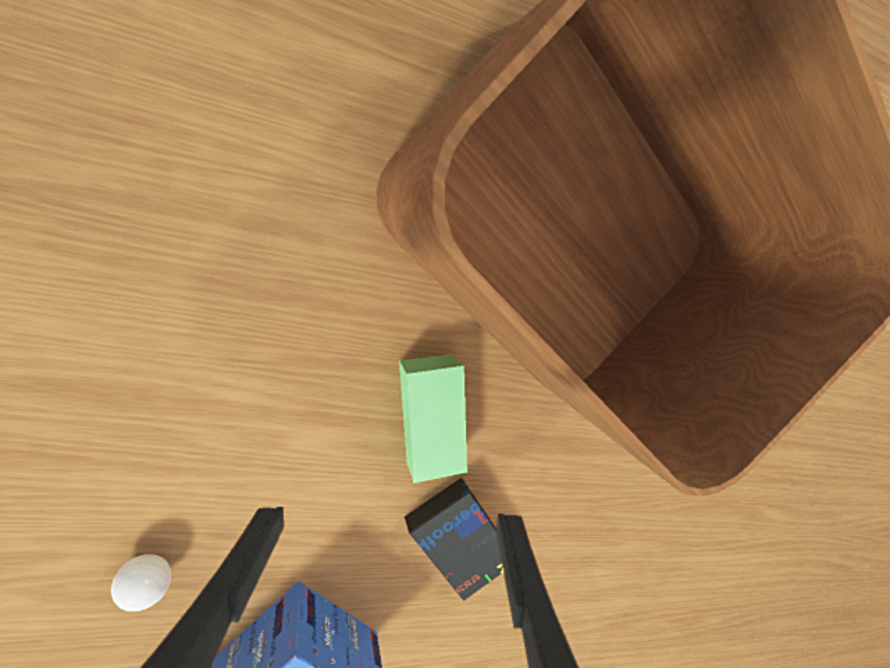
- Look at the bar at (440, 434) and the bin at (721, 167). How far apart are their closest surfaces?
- 2.4 cm
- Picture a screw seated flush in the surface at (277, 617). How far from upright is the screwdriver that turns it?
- 90 degrees
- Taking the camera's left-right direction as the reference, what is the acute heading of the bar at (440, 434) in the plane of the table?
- 88 degrees
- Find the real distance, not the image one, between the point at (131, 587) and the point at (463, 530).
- 18.1 cm
